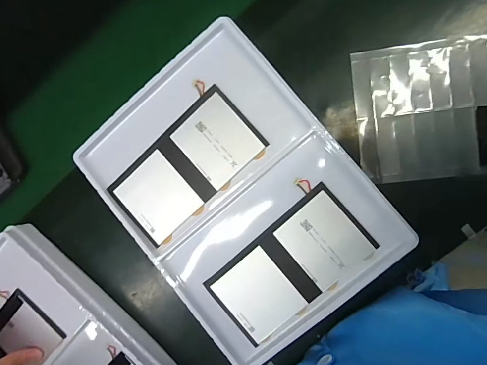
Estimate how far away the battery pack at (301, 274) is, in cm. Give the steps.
Edge pixels: (229, 317), (350, 213)
Real size ~ 17.5 cm
Size in the image = sqrt((350 - 229)**2 + (317 - 213)**2) = 160 px
Focal length ~ 310 px
Depth = focal length * real size / size in the image = 310 * 17.5 / 160 = 33.9 cm
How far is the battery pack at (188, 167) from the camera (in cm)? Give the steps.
Edge pixels: (130, 218), (242, 115)
Real size ~ 17.3 cm
Size in the image = sqrt((242 - 130)**2 + (218 - 115)**2) = 152 px
Depth = focal length * real size / size in the image = 310 * 17.3 / 152 = 35.3 cm
